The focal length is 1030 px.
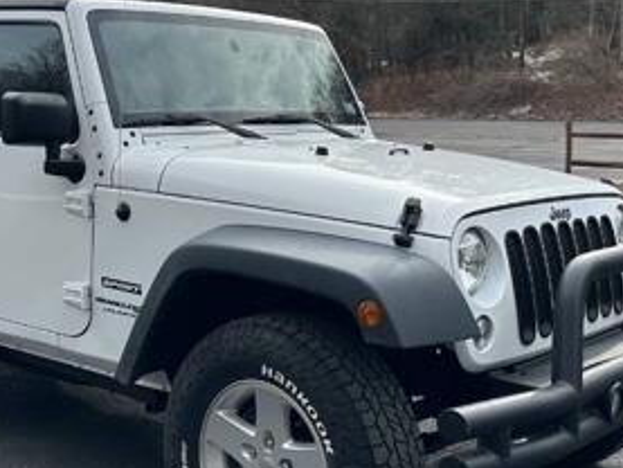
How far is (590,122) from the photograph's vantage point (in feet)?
132

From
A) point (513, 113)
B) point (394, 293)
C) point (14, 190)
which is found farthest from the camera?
point (513, 113)

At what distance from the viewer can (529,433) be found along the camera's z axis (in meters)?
2.97

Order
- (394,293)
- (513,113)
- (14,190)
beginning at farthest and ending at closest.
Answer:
(513,113)
(14,190)
(394,293)

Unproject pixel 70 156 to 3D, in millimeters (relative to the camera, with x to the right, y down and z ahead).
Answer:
(-862, -279, 3671)

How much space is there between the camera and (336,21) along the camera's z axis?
174 ft

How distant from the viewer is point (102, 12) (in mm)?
3890

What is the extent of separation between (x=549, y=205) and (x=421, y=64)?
2026 inches

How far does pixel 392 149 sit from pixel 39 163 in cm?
139

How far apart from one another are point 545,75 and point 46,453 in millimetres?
46199

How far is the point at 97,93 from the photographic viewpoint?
3.69m

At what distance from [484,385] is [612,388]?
0.37 meters

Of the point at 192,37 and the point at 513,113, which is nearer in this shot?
the point at 192,37

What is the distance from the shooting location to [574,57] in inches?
1849

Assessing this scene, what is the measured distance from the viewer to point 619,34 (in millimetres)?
48190

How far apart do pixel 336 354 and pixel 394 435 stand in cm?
28

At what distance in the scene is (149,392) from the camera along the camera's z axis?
363 cm

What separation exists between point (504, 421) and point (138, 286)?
4.42 ft

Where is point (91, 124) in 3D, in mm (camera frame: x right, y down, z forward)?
(-789, -391, 3663)

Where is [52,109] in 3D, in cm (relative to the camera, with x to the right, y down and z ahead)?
(-87, -42, 343)

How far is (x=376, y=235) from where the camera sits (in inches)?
118

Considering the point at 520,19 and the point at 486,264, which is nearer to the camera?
the point at 486,264
